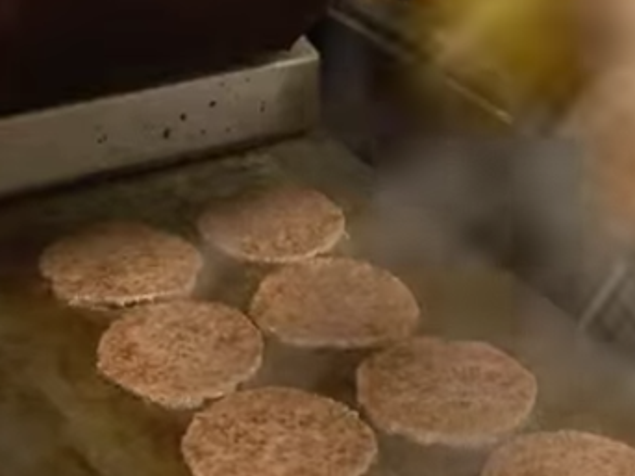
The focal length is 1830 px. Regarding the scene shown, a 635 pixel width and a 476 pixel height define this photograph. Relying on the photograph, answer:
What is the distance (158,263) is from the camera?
1.65 meters

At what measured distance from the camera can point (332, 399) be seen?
150cm

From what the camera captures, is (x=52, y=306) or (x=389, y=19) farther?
(x=389, y=19)

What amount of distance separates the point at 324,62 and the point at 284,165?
0.57 ft

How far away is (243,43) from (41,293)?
385 mm

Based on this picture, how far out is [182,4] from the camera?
1705 millimetres

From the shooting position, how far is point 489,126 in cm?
187

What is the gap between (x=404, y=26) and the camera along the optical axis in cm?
195

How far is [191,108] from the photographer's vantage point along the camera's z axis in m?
1.85

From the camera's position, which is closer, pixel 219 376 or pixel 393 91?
pixel 219 376

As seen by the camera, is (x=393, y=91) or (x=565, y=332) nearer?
(x=565, y=332)

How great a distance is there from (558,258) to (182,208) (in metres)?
0.37

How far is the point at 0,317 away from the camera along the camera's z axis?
157 cm

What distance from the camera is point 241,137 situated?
190 centimetres

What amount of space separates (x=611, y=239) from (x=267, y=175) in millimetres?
355

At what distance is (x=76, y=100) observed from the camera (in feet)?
5.88

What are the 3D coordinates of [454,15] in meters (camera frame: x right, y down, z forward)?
(0.14, -0.23, 1.92)

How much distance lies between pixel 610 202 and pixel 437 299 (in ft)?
0.70

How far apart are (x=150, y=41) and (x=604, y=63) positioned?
429mm

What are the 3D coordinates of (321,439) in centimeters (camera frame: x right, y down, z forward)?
(0, 16, 143)

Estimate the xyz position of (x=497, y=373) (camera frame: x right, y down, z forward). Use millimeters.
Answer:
(149, 112, 1524)
